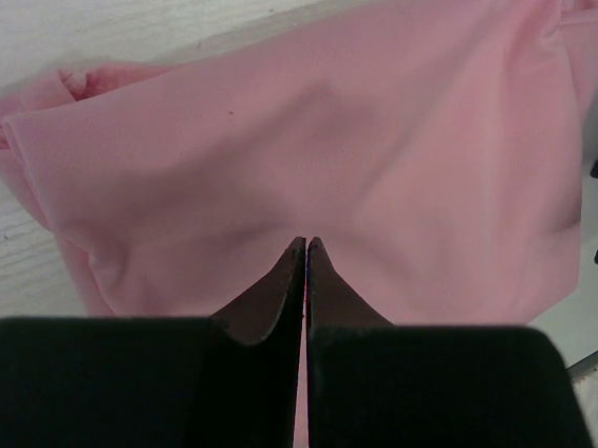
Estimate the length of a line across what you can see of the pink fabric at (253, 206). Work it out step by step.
Actual span ~ 23.6 cm
Edges: (65, 260), (585, 113)
Span in pixels = sqrt((585 - 65)**2 + (260 - 113)**2) = 540 px
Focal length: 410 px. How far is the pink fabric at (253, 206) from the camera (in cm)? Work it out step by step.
Distance from the camera = focal length * actual span / span in pixels = 410 * 23.6 / 540 = 17.9 cm
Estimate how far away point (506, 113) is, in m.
0.187
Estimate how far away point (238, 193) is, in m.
0.154
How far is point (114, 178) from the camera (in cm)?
12.7
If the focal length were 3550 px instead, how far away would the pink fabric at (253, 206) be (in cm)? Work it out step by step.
Distance from the camera = focal length * actual span / span in pixels = 3550 * 23.6 / 540 = 155.1 cm
